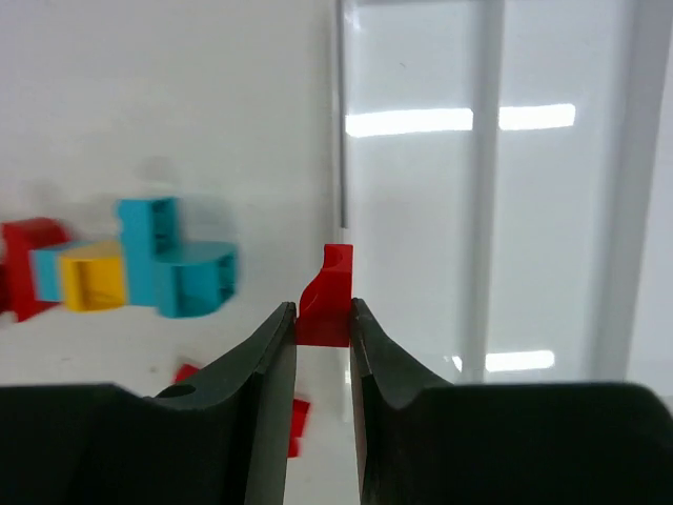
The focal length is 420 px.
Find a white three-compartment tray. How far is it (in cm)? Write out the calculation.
Location: (421, 158)
Endpoints: (341, 190), (649, 190)
Apparent span = 649 - 341 = 308 px
True span ≈ 18.1 cm
Distance = focal length × true span / apparent span = 420 × 18.1 / 308 = 24.7 cm
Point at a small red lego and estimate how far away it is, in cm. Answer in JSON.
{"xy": [330, 284], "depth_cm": 14.6}
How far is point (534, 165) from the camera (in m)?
0.244
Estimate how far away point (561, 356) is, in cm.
26.6
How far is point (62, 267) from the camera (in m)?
0.230
